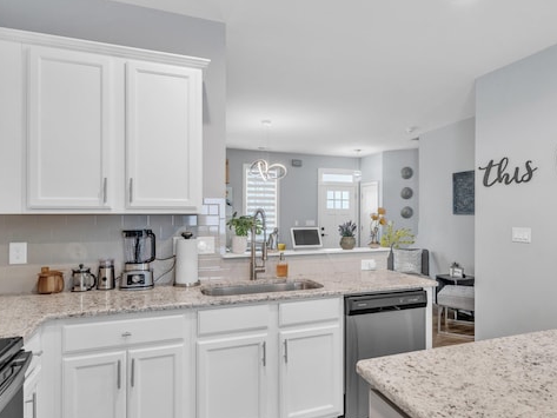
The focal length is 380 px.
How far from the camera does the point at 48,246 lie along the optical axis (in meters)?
2.37

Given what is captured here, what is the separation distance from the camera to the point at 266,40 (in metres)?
2.97

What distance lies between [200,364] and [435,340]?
313 centimetres

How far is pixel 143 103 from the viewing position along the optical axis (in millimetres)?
2278

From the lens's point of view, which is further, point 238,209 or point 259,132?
point 238,209

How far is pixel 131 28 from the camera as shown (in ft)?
8.49

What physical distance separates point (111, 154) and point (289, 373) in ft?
5.37

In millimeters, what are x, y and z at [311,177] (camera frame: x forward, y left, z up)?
(8255, -738, 687)

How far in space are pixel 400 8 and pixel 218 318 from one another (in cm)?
222

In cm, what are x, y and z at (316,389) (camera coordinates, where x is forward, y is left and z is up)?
(229, -24, -111)

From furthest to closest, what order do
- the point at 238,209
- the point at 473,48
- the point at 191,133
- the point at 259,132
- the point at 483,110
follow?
1. the point at 238,209
2. the point at 259,132
3. the point at 483,110
4. the point at 473,48
5. the point at 191,133

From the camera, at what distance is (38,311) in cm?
188

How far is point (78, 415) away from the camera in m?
1.88

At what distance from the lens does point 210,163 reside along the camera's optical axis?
8.85ft

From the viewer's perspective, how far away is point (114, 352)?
1.93 metres

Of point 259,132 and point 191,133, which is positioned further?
point 259,132

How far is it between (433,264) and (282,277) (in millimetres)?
3738

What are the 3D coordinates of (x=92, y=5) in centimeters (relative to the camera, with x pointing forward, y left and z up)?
(251, 116, 127)

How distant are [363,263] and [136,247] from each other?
5.91 ft

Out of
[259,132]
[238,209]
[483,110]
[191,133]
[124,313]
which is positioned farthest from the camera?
[238,209]

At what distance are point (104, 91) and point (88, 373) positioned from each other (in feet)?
4.91

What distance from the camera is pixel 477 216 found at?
353cm
